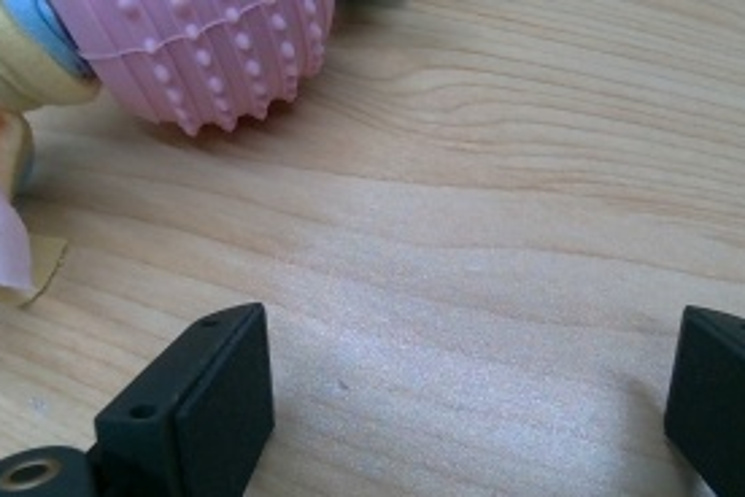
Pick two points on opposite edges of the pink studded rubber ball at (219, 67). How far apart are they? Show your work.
True span ≈ 4.3 cm
Edge pixels: (93, 67), (319, 67)
Span in the image = 319 − 93 = 226 px
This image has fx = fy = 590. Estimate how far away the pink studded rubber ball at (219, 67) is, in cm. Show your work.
Distance from the camera = focal length × true span / span in the image = 590 × 4.3 / 226 = 11.2 cm
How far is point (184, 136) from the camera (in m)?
0.137
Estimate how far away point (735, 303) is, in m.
0.116
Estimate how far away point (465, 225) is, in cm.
12.5
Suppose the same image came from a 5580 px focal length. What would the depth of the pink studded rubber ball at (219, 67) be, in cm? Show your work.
Distance from the camera = focal length × true span / span in the image = 5580 × 4.3 / 226 = 106.2 cm
